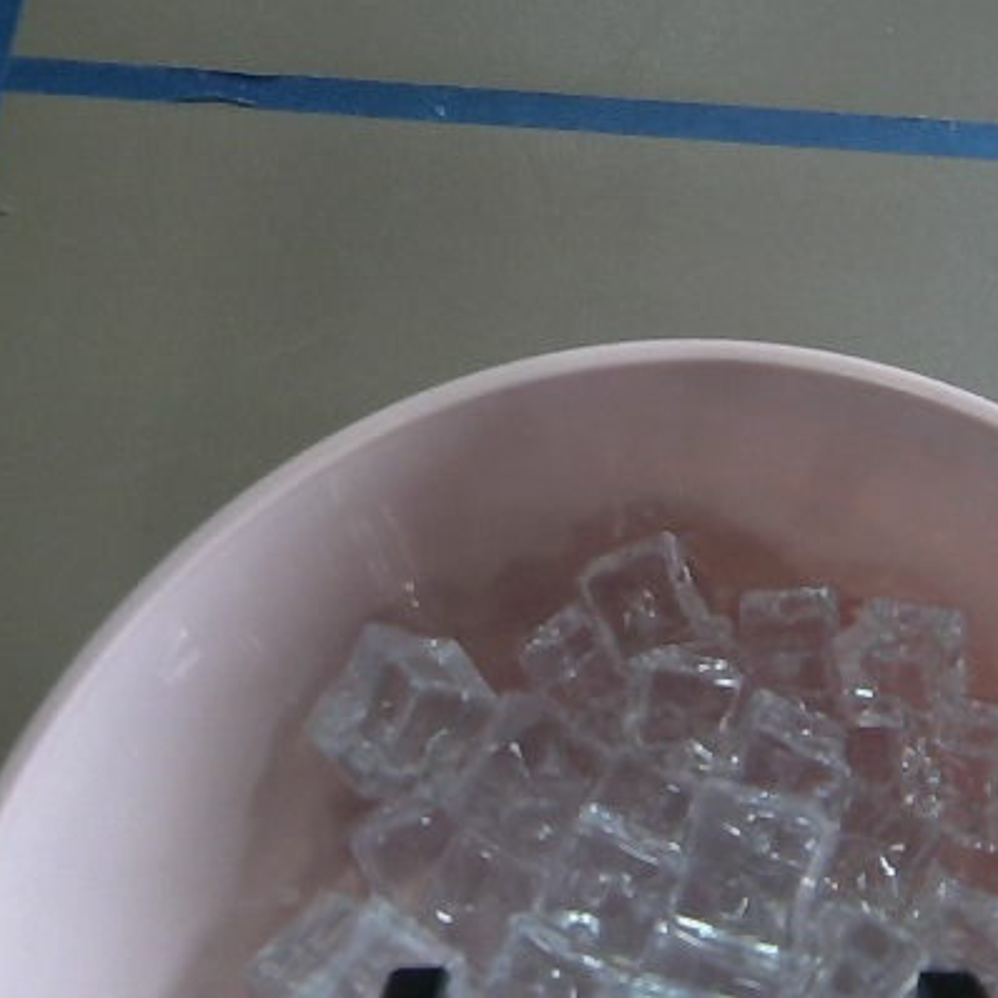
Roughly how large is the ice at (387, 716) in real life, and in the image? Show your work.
Real size ≈ 2.9 cm
Edge pixels: (339, 766), (457, 647)
Size in pixels = √((457 − 339)² + (766 − 647)²) = 168 px
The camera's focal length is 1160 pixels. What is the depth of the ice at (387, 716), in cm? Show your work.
Depth = focal length × real size ÷ size in pixels = 1160 × 2.9 ÷ 168 = 20.0 cm
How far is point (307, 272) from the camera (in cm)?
27.6
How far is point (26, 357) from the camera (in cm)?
26.8
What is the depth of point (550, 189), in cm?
28.3
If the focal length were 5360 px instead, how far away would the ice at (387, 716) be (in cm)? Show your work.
Depth = focal length × real size ÷ size in pixels = 5360 × 2.9 ÷ 168 = 92.5 cm
